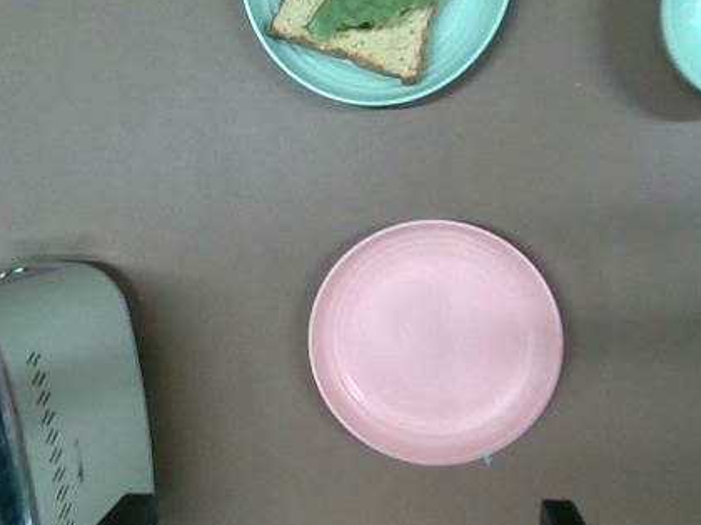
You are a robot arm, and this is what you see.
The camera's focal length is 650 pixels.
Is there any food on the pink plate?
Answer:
No, it's empty
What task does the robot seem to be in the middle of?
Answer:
Making a sandwich
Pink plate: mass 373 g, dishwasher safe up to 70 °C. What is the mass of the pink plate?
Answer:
373 g
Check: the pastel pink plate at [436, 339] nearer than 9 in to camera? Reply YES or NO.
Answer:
NO.
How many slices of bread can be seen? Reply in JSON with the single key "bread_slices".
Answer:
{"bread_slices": 1}
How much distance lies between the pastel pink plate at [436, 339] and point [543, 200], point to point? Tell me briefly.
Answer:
The 3D distance between the pastel pink plate at [436, 339] and point [543, 200] comes to 5 in.
